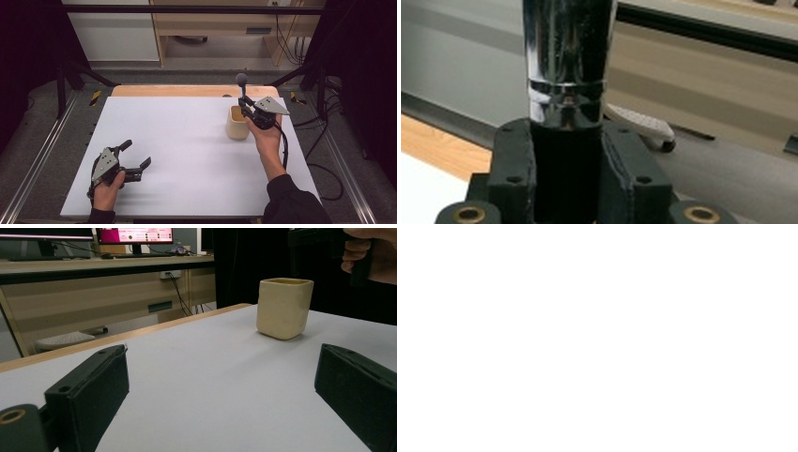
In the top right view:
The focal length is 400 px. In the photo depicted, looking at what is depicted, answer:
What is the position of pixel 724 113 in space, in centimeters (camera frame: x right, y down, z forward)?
(38.4, 0.8, 133.3)

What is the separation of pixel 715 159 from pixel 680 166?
0.718 ft

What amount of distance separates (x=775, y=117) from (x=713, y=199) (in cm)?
46.2

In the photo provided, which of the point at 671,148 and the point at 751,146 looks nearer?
the point at 751,146

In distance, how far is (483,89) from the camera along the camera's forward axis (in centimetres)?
159.4

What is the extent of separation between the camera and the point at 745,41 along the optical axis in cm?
94.5

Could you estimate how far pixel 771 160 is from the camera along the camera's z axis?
6.654 ft

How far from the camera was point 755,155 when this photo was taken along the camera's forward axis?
2.048 meters

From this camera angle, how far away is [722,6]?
1.206m

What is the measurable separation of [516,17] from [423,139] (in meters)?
1.053

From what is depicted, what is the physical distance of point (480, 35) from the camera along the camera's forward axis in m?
1.523

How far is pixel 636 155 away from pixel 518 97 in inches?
59.28

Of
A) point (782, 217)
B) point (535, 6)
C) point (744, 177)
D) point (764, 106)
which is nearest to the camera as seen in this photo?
point (535, 6)

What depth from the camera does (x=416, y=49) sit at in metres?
1.661

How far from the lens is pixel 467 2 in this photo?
4.921 feet

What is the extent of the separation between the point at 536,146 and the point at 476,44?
5.131 feet

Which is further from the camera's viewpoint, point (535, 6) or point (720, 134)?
point (720, 134)

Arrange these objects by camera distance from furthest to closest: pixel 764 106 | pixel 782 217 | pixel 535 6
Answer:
pixel 782 217, pixel 764 106, pixel 535 6

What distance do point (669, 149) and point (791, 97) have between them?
71.9 cm

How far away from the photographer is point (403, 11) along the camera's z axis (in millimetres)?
1628

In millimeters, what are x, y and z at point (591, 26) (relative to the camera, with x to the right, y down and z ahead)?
(-2, -16, 74)

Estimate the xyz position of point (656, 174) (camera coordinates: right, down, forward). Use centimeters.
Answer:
(1.0, 1.1, 7.3)

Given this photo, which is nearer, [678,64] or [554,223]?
[554,223]
